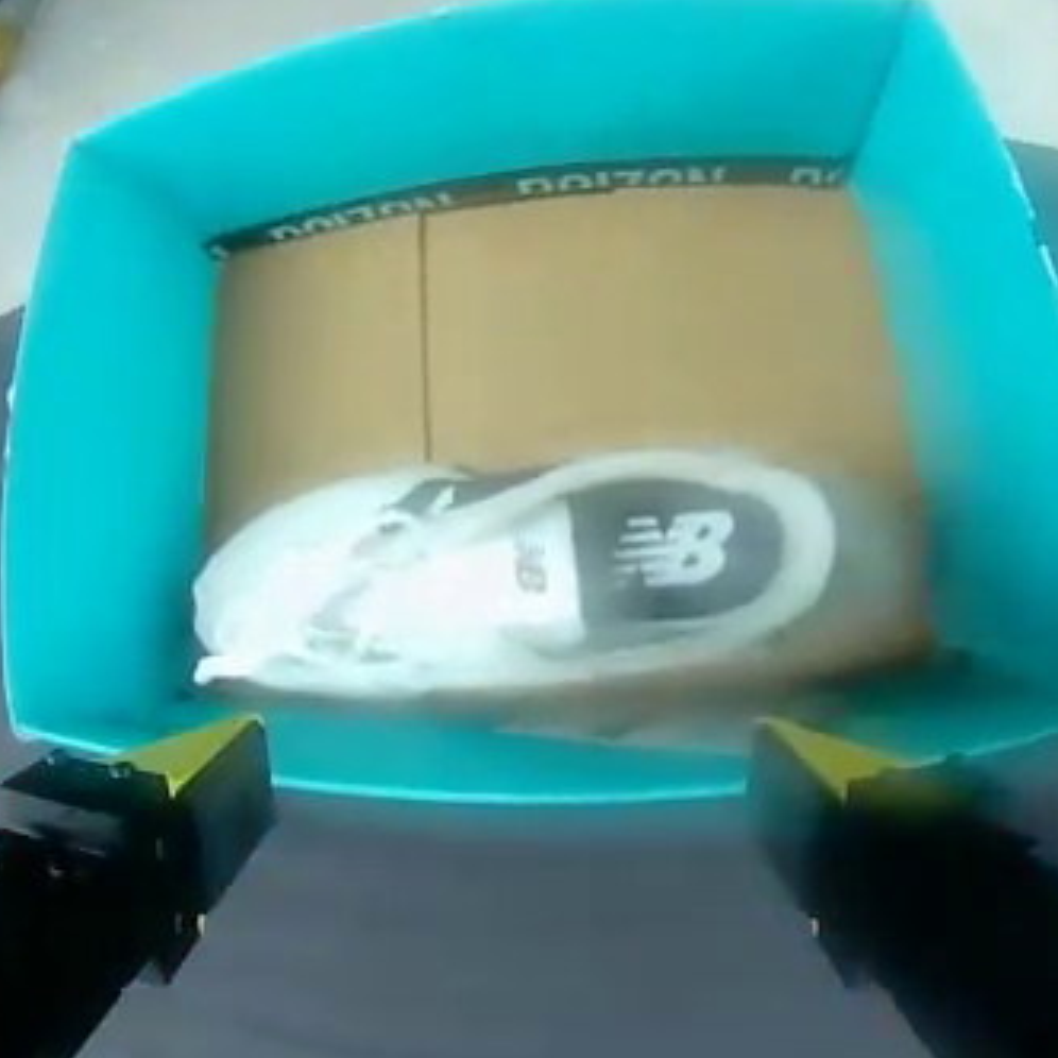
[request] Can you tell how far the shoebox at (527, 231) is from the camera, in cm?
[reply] I'd say 35.6 cm.
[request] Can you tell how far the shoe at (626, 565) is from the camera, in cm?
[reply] I'd say 23.3 cm.
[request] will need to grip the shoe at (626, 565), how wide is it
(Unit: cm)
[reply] About 7.8 cm, judging by the image.
